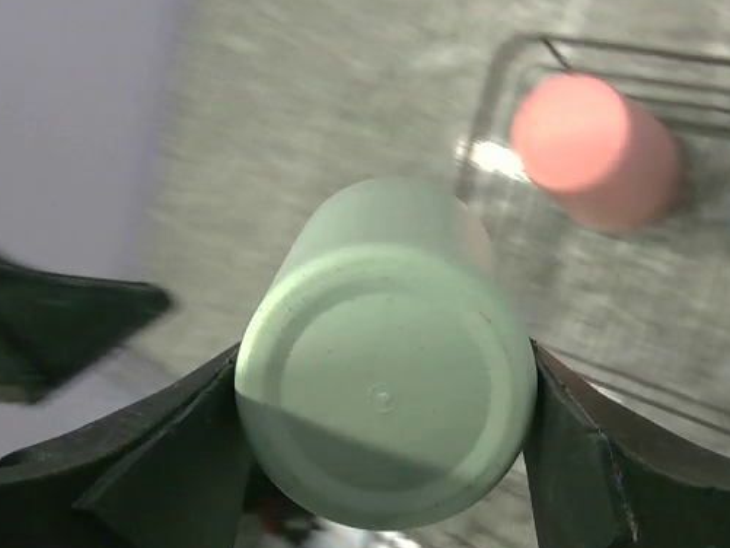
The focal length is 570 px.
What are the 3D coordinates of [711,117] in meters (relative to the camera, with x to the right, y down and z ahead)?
(0.242, -0.109, 0.381)

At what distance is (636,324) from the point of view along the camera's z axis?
410 mm

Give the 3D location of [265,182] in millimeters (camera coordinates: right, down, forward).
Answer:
(-106, -98, 629)

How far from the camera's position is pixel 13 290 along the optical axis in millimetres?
291

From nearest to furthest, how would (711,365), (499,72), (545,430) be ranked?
(545,430), (711,365), (499,72)

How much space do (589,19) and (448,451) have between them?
0.419m

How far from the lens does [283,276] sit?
11.7 centimetres

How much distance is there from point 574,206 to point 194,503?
0.931 feet

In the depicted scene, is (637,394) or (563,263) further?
(563,263)

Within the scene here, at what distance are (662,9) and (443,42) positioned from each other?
17.9cm

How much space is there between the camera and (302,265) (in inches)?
4.49

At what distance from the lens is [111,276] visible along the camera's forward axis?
2.486 feet

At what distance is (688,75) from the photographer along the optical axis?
39.0cm

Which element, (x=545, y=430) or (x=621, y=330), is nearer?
(x=545, y=430)

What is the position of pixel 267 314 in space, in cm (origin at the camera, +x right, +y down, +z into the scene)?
(-1.9, 0.8, 11.5)

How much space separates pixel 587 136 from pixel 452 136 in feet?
0.734

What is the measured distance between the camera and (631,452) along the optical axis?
7.6cm

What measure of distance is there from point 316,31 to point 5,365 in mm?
436

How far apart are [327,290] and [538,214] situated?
14.79 inches

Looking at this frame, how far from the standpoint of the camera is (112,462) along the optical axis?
78 millimetres

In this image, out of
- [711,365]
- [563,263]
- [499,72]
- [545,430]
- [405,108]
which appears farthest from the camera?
[405,108]

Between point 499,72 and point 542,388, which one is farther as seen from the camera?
point 499,72

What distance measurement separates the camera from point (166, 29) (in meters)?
0.712
